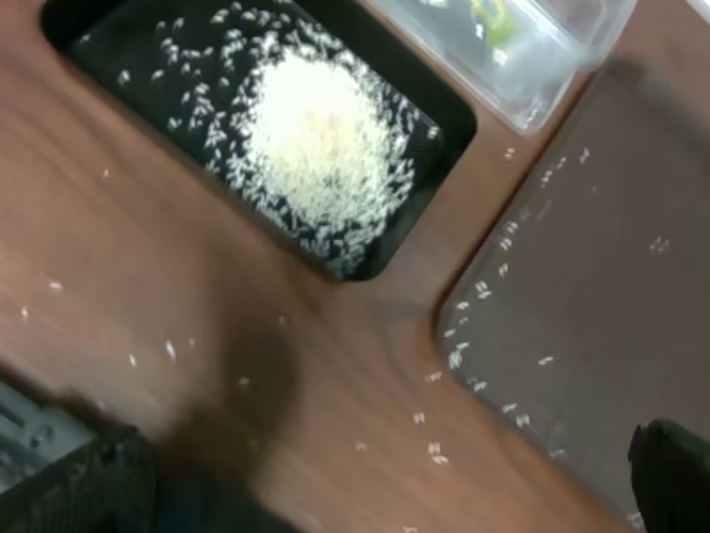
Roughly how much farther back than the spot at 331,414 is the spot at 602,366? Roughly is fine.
The spot at 602,366 is 0.08m farther back.
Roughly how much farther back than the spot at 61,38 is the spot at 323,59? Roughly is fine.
The spot at 323,59 is 0.07m farther back.
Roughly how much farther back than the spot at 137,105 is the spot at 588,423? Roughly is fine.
The spot at 588,423 is 0.06m farther back.
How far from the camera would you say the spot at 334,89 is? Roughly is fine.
It's 0.46m away.
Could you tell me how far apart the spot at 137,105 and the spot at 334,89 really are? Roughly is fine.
The distance is about 0.15m.
